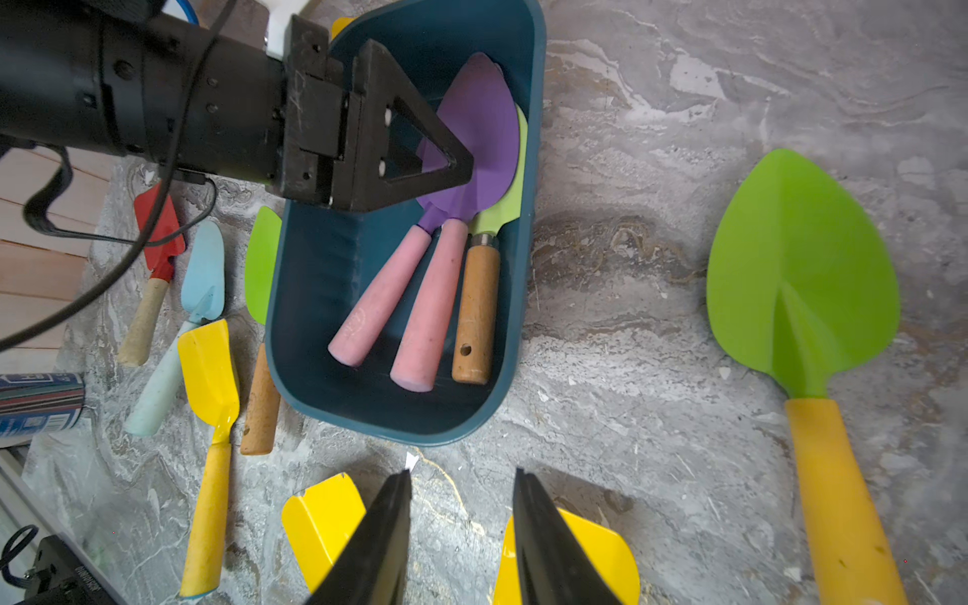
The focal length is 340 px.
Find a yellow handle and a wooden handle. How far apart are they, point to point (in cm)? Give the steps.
Yellow handle: at (839, 494), depth ≈ 14.1 cm
Wooden handle: at (474, 303), depth ≈ 20.5 cm
Difference across the image ≈ 16.7 cm
Depth difference = 20.5 - 14.1 = 6.4 cm
Total distance = √(difference across the image² + depth difference²) = √(16.7² + 6.4²) = 17.9 cm
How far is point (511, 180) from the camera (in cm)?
22.0
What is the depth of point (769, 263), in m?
0.17
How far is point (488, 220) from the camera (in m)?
0.23
